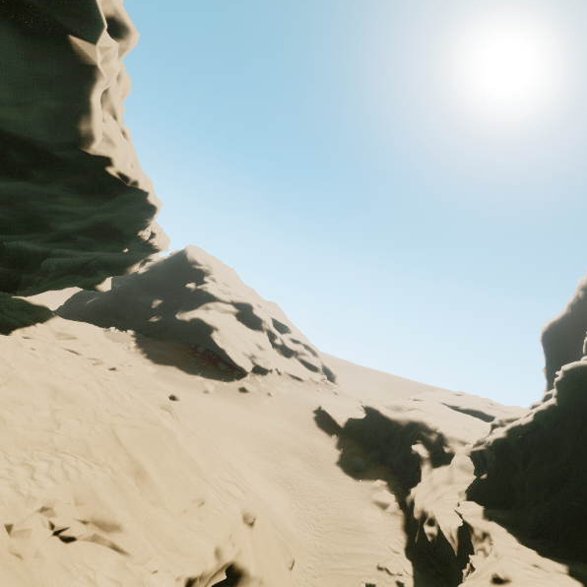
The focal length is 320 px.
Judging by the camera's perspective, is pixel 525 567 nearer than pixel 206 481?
No

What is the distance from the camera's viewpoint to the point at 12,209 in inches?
388

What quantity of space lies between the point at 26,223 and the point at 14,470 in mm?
8593

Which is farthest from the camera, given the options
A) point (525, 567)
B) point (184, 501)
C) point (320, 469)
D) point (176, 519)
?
point (320, 469)

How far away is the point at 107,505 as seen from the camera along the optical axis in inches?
226

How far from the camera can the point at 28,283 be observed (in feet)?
51.9

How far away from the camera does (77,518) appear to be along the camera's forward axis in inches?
211

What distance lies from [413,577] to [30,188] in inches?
993

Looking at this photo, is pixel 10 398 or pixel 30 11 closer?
pixel 30 11

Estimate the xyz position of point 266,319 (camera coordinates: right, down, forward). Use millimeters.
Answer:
(-4987, 4892, 58575)

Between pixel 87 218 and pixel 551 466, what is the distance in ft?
68.1

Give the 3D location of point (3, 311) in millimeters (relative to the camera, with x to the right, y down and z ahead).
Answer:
(-17470, 1115, 19336)

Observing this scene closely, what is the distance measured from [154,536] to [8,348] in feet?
24.8

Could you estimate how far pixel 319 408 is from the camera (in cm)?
4445

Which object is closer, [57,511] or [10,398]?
[57,511]

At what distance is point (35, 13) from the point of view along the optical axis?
388 centimetres

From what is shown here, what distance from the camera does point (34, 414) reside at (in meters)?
7.27

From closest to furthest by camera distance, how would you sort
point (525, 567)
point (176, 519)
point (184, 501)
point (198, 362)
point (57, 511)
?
point (57, 511), point (176, 519), point (184, 501), point (525, 567), point (198, 362)

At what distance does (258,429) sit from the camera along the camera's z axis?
3266 cm

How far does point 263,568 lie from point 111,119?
41.3 feet

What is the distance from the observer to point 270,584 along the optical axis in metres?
7.87

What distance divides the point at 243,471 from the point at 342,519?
785 centimetres

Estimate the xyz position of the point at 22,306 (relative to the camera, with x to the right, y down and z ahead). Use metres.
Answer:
(-19.23, 0.96, 22.73)
